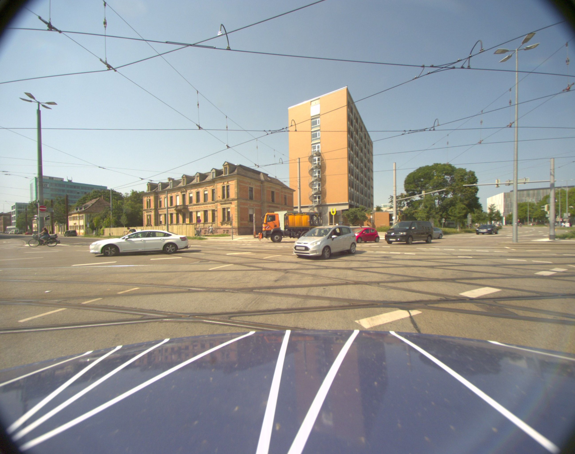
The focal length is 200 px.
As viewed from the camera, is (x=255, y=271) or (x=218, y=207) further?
(x=218, y=207)

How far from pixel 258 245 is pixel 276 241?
314 centimetres

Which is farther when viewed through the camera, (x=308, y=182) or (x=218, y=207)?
(x=308, y=182)

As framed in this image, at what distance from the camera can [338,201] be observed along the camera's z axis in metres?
54.6

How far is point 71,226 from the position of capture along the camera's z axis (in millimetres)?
72538

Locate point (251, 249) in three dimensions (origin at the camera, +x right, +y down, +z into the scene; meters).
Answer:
(-2.66, 1.47, 14.37)

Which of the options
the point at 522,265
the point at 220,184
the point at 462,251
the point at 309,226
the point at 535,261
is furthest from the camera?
the point at 220,184

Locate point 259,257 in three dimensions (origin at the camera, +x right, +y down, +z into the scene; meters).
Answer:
(-1.52, 1.51, 10.68)

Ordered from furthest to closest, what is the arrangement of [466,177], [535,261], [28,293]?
[466,177] > [535,261] > [28,293]

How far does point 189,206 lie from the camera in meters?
45.0

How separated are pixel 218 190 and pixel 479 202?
6787cm

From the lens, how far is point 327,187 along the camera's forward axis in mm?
56162

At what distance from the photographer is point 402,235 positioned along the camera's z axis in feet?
52.6

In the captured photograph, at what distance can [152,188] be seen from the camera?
2099 inches

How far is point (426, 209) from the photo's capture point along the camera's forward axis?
1289 inches

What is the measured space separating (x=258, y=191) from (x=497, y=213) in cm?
6037

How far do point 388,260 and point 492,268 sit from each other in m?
3.35

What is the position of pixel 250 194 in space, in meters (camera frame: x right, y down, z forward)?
(-7.37, -6.74, 39.22)

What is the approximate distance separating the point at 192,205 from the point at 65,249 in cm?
2840

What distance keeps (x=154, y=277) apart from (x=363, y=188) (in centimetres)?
7314

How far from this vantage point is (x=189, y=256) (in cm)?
1178

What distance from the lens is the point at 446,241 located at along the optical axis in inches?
769

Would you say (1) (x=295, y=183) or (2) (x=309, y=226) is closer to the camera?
(2) (x=309, y=226)
